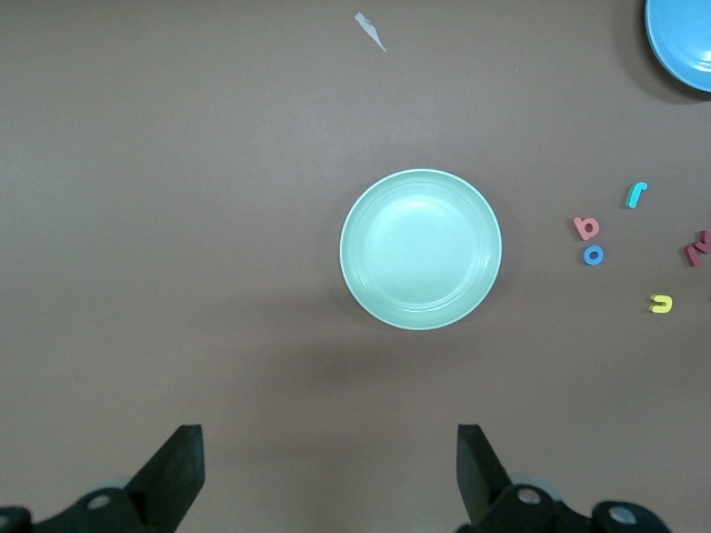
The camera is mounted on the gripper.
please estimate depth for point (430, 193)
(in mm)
533 mm
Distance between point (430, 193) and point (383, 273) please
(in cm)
11.5 cm
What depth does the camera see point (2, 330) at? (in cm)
57.5 cm
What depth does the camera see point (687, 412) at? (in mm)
579 mm
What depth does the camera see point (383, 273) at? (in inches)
21.6 in
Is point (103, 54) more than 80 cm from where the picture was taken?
no
